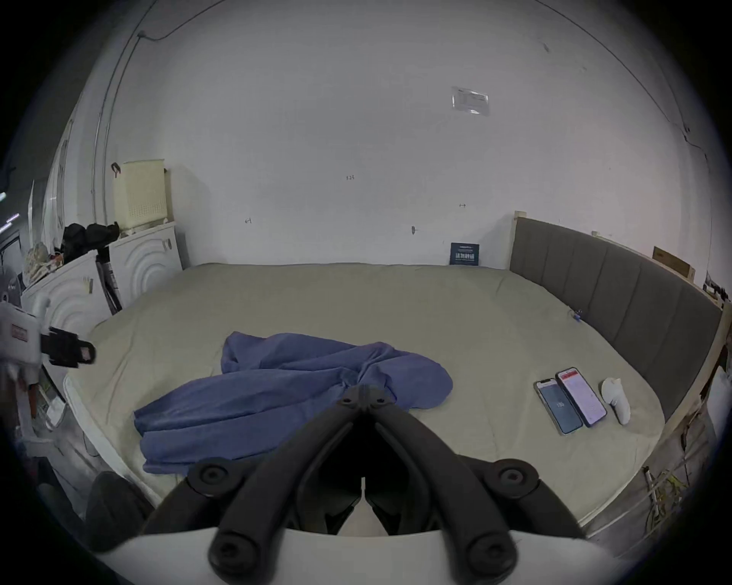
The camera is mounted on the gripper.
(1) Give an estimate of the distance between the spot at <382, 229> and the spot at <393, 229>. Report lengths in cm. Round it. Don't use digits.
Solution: Six centimetres.
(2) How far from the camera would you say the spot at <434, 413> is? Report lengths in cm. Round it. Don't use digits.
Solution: Thirty-three centimetres.
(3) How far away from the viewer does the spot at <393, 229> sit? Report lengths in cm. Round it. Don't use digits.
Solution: One hundred thirteen centimetres.
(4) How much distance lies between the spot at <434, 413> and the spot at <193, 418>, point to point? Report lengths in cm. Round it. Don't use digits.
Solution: Forty-one centimetres.
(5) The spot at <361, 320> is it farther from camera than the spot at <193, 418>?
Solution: Yes.
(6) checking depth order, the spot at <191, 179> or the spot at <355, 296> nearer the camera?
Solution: The spot at <355, 296>.
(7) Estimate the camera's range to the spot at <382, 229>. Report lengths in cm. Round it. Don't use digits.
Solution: One hundred thirteen centimetres.
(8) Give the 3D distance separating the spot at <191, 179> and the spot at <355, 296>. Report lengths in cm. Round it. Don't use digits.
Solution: One hundred forty-three centimetres.
